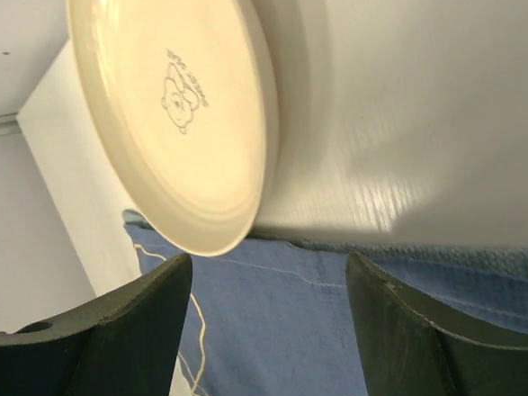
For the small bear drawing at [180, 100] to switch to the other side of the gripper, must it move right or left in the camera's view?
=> right
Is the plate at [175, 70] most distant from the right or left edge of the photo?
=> right
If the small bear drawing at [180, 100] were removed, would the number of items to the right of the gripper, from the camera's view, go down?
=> no
